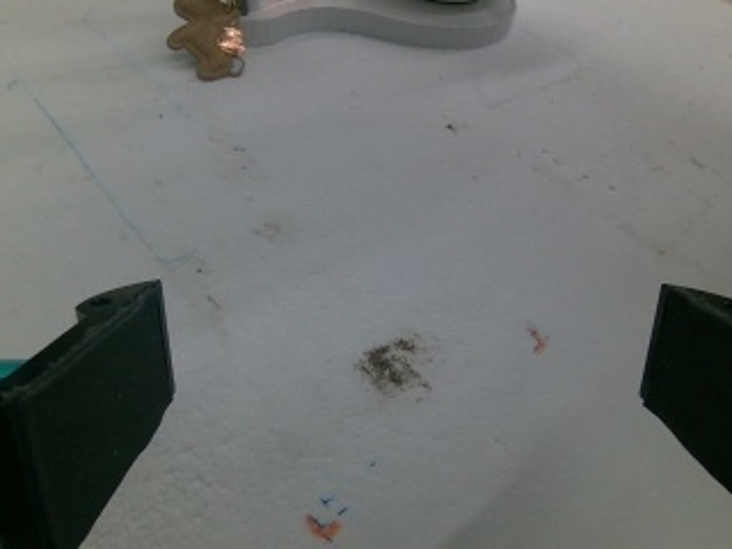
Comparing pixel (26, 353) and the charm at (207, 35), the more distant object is the charm at (207, 35).
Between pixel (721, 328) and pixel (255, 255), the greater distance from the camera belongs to pixel (255, 255).
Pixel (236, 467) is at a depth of 0.13 m.
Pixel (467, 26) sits 0.34 m from the camera.
